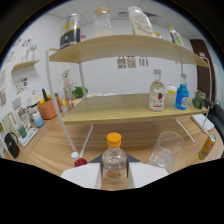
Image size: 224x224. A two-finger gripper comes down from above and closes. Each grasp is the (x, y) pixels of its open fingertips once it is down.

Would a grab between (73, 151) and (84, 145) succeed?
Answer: No

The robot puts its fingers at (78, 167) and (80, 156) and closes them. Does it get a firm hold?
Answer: Yes

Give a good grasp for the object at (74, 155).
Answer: [[72, 165], [85, 158]]

